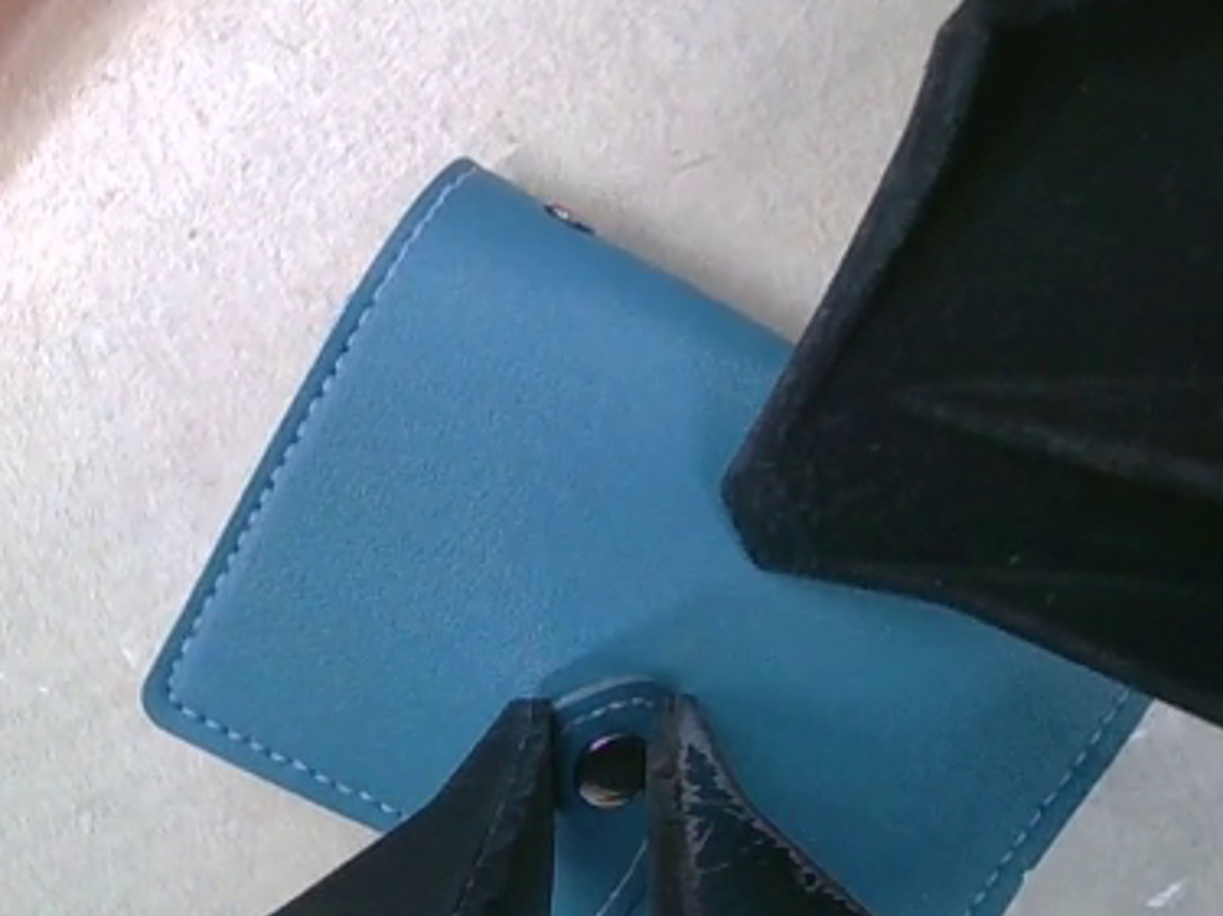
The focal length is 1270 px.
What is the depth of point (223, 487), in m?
0.174
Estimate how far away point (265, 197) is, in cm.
16.8
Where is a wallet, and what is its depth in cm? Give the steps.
Pixel: (481, 523)
Opposite edges: (281, 424), (1041, 850)
Apparent size = sqrt((1041 - 281)^2 + (850 - 424)^2) = 871 px
Actual size ≈ 10.5 cm
Depth = focal length * actual size / apparent size = 1270 * 10.5 / 871 = 15.3 cm
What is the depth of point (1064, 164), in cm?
8.8
